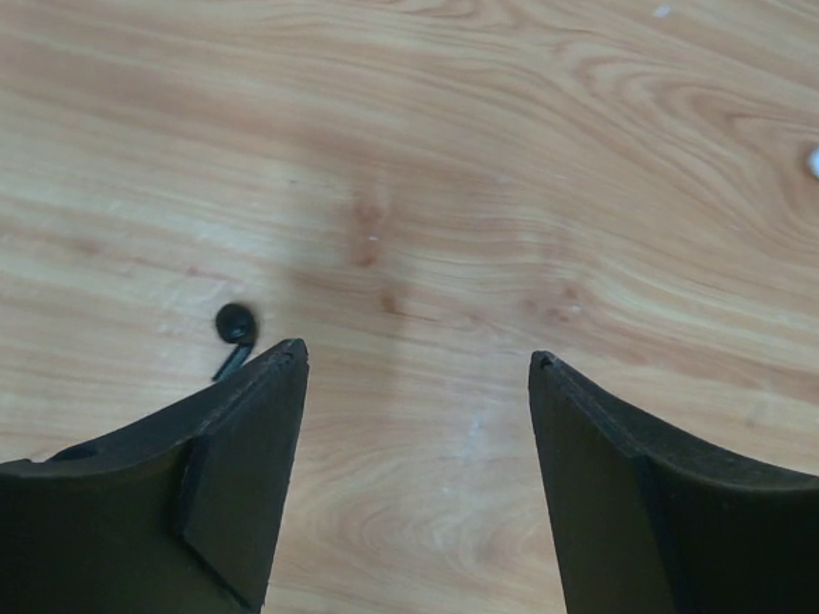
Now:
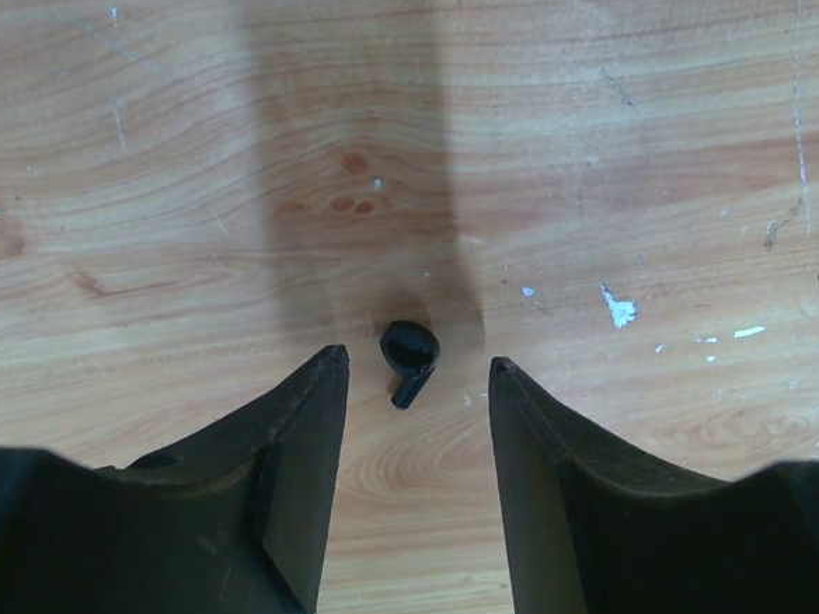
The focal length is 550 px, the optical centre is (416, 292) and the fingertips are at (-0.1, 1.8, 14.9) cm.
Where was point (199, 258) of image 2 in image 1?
[463, 312]
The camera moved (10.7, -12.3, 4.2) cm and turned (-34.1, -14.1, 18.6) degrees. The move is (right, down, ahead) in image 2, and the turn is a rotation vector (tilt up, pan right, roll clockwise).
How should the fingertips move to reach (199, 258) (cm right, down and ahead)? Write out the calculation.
In image 1: (463, 312)
Lens distortion: small
Without the rotation = (463, 312) rotated by (34.1, 14.1, -18.6) degrees = (572, -106)
Parallax in x = 572 - 199 = 373 px
Pixels from centre = 572 - 416 = 156 px
Depth = (focal length * move right - pixels from centre * move ahead) / parallax = (550 * 10.7 - 156 * 4.2) / 373 = (5885 - 655.2) / 373 = 5229.8 / 373 = 14.0 cm
Right of the camera = (x - centre x) * depth / focal length = (199 - 416) * 14.0 / 550 = -5.5 cm
Down from the camera = (y - centre y) * depth / focal length = (258 - 292) * 14.0 / 550 = -0.9 cm
Offset = (right, down, depth) - fingertips = (-5.5, -0.9, 14.0) - (-0.1, 1.8, 14.9) = (-5.4, -2.7, -0.9) cm
Would the fingertips close on that exact spot? no
